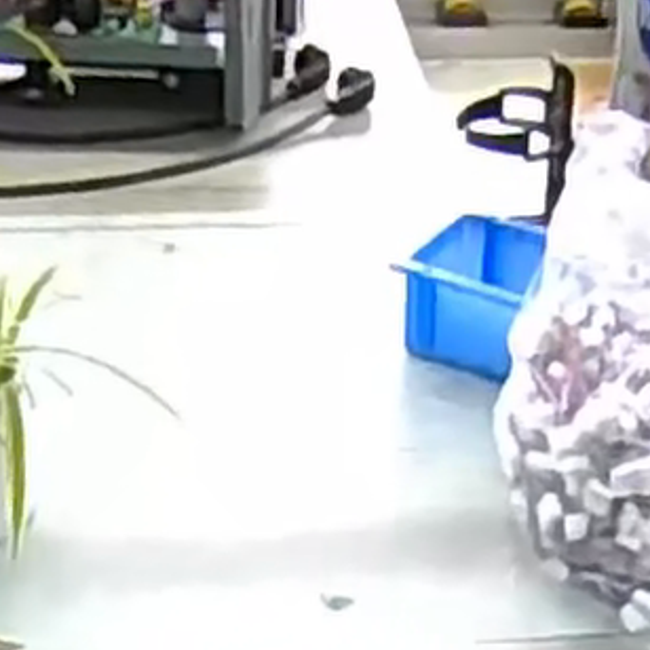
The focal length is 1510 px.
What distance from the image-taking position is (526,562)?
32.97 inches

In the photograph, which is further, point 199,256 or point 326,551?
point 199,256

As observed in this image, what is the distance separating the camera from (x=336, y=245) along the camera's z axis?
1.190 m

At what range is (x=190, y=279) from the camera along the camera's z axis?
111.7cm

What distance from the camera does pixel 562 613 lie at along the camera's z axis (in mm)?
803

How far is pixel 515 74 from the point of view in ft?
5.628

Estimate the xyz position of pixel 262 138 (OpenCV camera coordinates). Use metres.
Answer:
(-0.055, -0.166, 1.365)

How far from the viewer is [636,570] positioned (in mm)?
798

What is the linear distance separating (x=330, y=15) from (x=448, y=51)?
0.172m

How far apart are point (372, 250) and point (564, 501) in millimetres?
433

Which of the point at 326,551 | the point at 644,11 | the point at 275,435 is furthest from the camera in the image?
the point at 275,435

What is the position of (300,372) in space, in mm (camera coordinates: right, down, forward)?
(-16, 32, 1027)

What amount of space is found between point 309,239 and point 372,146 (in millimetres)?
204

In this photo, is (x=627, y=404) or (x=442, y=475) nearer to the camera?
(x=627, y=404)

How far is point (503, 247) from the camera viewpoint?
106.4cm

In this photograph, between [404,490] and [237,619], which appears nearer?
[237,619]

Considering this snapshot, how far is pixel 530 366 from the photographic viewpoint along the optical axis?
2.736 ft

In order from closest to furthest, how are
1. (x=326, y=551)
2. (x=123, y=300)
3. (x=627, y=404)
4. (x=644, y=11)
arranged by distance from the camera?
(x=644, y=11)
(x=627, y=404)
(x=326, y=551)
(x=123, y=300)

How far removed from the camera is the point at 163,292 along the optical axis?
3.599 feet

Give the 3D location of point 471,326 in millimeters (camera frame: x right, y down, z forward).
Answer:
(97, 1, 999)

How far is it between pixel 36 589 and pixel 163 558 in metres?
0.074

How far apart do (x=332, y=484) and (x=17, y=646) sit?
23.1cm
